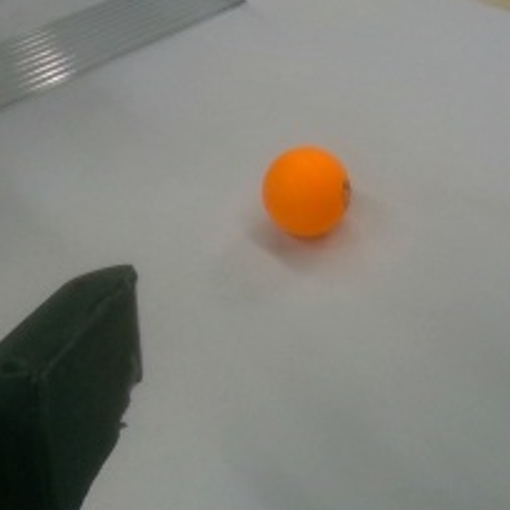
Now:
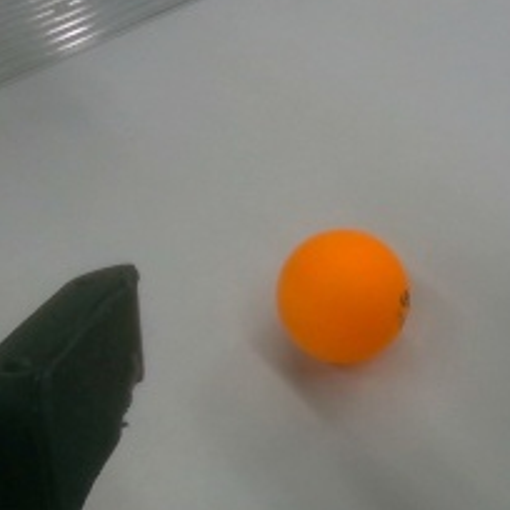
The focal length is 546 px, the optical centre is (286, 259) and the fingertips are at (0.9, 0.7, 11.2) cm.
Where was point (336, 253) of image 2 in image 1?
[301, 160]
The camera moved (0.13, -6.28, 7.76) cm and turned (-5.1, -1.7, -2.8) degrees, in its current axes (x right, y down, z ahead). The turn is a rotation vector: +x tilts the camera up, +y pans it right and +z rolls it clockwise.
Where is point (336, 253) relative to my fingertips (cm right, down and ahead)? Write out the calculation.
Match in image 1: (301, 160)
Lens distortion: small
Corrected for the turn = (301, 160) rotated by (5.1, 1.7, 2.8) degrees = (324, 110)
Shift in y = 110 - 253 = -143 px
Pixels from centre = 110 - 259 = -149 px
Depth = (focal length * move down - pixels from centre * move ahead) / shift = (546 * (-6.28) - (-149) * 7.76) / (-143) = (-3428.88 - (-1156.24)) / (-143) = -2272.64 / (-143) = 15.9 cm
Right of the camera = (x - centre x) * depth / focal length = (336 - 286) * 15.9 / 546 = 1.5 cm
Down from the camera = (y - centre y) * depth / focal length = (253 - 259) * 15.9 / 546 = -0.2 cm
From the fingertips = (right, down, depth) - fingertips = (1.5, -0.2, 15.9) - (0.9, 0.7, 11.2) = (0.6, -0.9, 4.7) cm
Between the fingers? no
